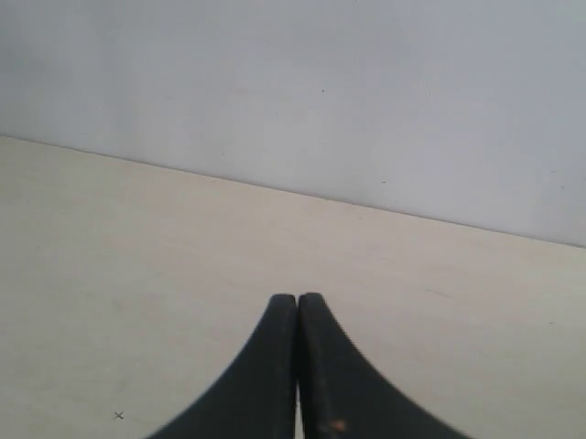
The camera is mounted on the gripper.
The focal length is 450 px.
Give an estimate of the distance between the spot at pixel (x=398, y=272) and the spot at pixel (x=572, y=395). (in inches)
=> 8.1 inches
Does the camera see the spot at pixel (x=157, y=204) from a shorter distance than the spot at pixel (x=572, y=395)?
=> no
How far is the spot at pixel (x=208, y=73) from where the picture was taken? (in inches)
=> 24.9 inches
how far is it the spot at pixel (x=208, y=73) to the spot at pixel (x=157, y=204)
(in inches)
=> 8.0 inches
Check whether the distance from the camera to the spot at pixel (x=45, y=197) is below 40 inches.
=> yes
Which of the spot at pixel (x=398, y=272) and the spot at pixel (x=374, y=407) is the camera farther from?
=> the spot at pixel (x=398, y=272)
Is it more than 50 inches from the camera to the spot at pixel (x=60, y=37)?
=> no
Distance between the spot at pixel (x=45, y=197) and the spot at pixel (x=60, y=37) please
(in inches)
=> 9.5 inches
